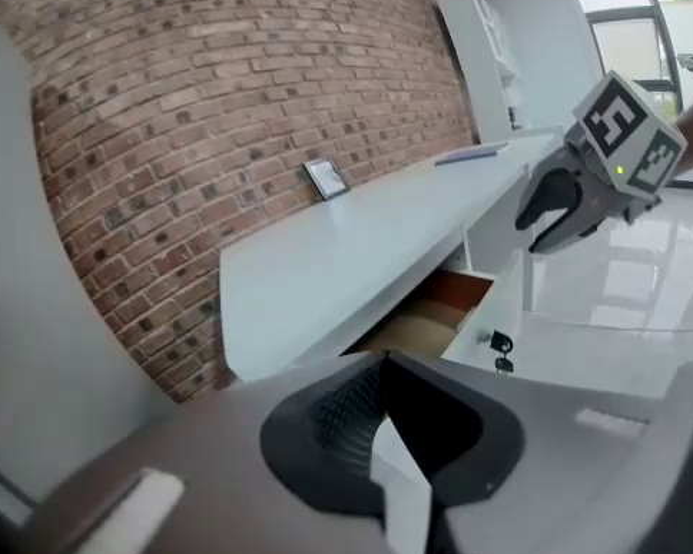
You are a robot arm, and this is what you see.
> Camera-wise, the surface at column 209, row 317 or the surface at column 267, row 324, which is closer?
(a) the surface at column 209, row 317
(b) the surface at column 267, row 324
b
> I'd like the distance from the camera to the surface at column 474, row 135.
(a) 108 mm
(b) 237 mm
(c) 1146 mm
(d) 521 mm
c
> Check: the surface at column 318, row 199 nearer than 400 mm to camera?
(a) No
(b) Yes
a
